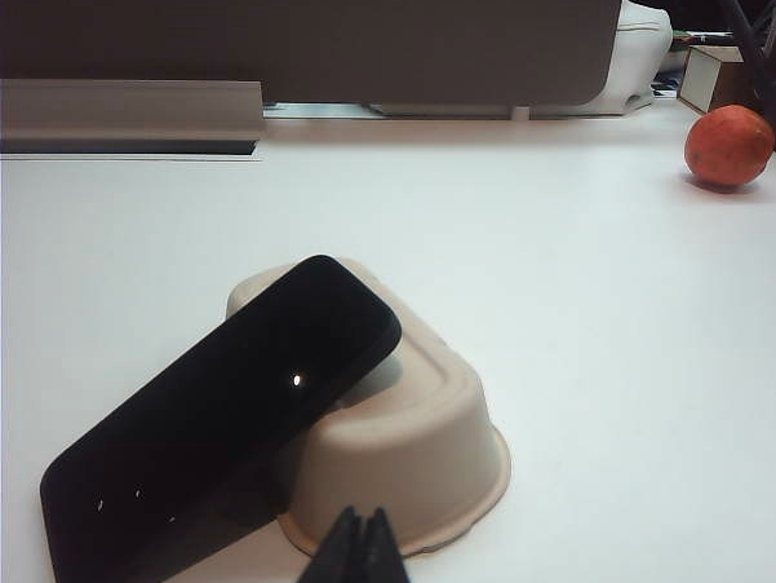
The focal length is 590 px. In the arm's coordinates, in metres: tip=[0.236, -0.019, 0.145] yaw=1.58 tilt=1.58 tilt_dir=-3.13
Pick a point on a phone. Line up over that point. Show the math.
Phone: pixel (218, 422)
Where the gripper would land: below the picture
Error right in the picture ≈ -0.074 m
Error up in the picture ≈ 0.119 m
Picture right, in the arm's axes = (cos(yaw), sin(yaw)) = (cos(1.58), sin(1.58)) = (-0.009, 1.000)
Picture up, in the arm's axes = (-sin(yaw), cos(yaw)) = (-1.000, -0.009)
Move = error right × picture right + error up × picture up = -0.074 × (-0.009, 1.000) + 0.119 × (-1.000, -0.009) = (-0.118, -0.075) m
Goal = tip + move = (0.236, -0.019) + (-0.118, -0.075) = (0.118, -0.094) m
Length of the move = √((-0.118)² + (-0.075)²) = 0.140 m
Lined up to begin with (within 0.02 m)? 0.140 ≥ 0.02, so no
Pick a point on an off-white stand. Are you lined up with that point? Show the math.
Off-white stand: pixel (415, 449)
Where the gripper would land: below the picture
Error right in the picture ≈ 0.007 m
Error up in the picture ≈ 0.113 m
Picture right, in the arm's axes = (cos(yaw), sin(yaw)) = (cos(1.58), sin(1.58)) = (-0.009, 1.000)
Picture up, in the arm's axes = (-sin(yaw), cos(yaw)) = (-1.000, -0.009)
Move = error right × picture right + error up × picture up = 0.007 × (-0.009, 1.000) + 0.113 × (-1.000, -0.009) = (-0.113, 0.006) m
Goal = tip + move = (0.236, -0.019) + (-0.113, 0.006) = (0.123, -0.013) m
Length of the move = √((-0.113)² + 0.006²) = 0.113 m
Lined up (within 0.02 m)? 0.113 ≥ 0.02, so no
